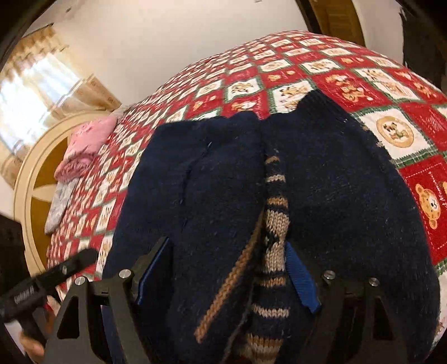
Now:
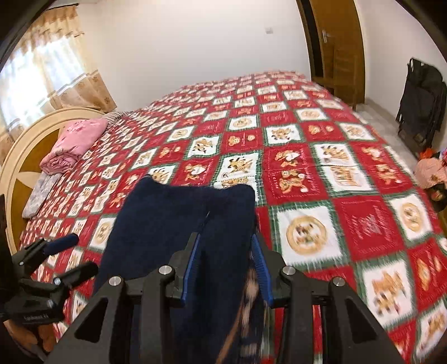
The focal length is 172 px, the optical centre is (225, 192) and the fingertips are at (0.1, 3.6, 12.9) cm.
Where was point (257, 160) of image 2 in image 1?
[311, 84]
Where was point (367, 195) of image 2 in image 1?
[419, 102]
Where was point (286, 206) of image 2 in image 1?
[364, 110]
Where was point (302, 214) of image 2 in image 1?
[381, 116]
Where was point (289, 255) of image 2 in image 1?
[392, 149]
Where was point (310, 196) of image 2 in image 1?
[378, 102]
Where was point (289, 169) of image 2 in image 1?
[346, 86]
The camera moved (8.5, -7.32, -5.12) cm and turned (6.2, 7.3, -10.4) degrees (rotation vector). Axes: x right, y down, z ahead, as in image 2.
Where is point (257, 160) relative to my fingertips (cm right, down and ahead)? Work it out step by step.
Match in image 1: (311, 84)
Lens distortion: too large to triangulate
Estimated depth ≈ 31.1 cm
Right of the camera ≈ 6.0 cm
Down from the camera ≈ -5.9 cm
From the fingertips = (right, down, depth) - fingertips = (6.0, -5.9, 31.1) - (0.1, 3.6, 12.9) = (5.9, -9.5, 18.2) cm
Between the fingers? no
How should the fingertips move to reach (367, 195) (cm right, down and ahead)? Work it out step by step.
Match in image 1: (419, 102)
Lens distortion: too large to triangulate
Estimated depth ≈ 19.3 cm
Right of the camera ≈ 21.3 cm
Down from the camera ≈ 0.4 cm
From the fingertips = (right, down, depth) - fingertips = (21.3, 0.4, 19.3) - (0.1, 3.6, 12.9) = (21.2, -3.2, 6.4) cm
Between the fingers? no
